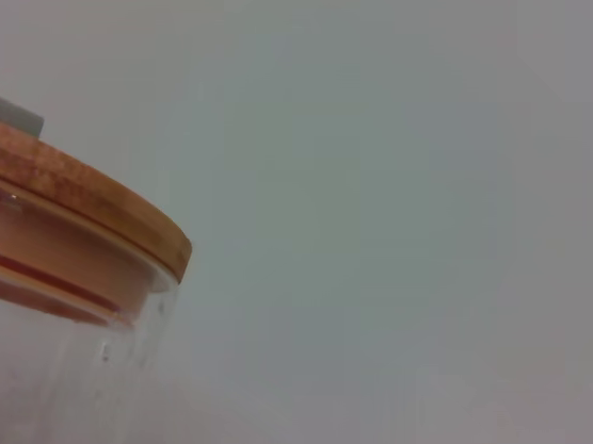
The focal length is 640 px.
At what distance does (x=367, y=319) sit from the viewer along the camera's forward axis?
329 millimetres

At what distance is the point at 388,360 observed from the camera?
1.054ft

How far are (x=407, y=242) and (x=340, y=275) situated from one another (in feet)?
0.131

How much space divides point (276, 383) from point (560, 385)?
0.447 ft

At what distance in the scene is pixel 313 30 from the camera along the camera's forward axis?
0.394m

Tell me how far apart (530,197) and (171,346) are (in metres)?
0.204

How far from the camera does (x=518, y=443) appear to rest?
0.303 meters

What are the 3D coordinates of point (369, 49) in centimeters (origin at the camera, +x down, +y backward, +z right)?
(-10.3, -38.6, 4.4)

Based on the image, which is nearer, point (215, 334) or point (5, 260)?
point (5, 260)

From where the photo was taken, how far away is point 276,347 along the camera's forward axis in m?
0.329

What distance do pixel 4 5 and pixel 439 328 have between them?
337mm

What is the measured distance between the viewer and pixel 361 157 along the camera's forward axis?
0.362 m

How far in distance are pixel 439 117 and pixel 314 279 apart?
118 millimetres

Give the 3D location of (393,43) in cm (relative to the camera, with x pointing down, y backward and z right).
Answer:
(-10.7, -38.6, 5.7)

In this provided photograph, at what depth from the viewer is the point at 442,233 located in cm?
34.2

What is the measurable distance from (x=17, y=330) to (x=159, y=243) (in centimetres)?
13.5

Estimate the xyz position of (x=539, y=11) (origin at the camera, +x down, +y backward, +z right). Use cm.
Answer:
(-12.5, -38.5, 14.3)

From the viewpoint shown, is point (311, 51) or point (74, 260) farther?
point (311, 51)

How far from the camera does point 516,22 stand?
1.257ft

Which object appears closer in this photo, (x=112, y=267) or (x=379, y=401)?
(x=112, y=267)

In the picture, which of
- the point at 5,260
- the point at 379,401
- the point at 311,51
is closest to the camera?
the point at 5,260

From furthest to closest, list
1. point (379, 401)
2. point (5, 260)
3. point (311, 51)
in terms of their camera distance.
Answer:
1. point (311, 51)
2. point (379, 401)
3. point (5, 260)

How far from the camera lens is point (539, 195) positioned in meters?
0.344
